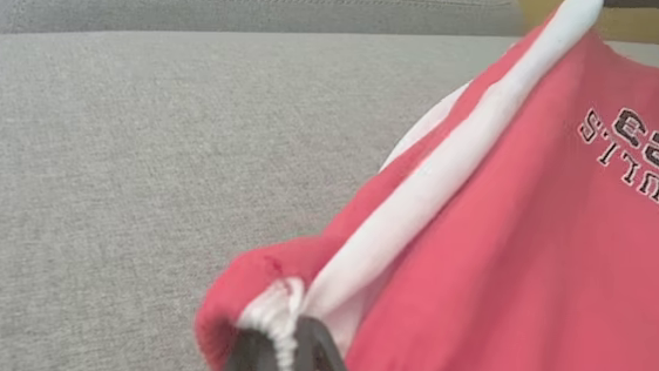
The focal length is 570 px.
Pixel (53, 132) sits 23cm from the camera.
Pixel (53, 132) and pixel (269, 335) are 18cm apart.
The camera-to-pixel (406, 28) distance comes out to 60cm.
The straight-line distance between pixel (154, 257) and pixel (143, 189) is 4cm.
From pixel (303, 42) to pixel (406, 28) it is 26cm.
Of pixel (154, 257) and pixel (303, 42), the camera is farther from pixel (303, 42).
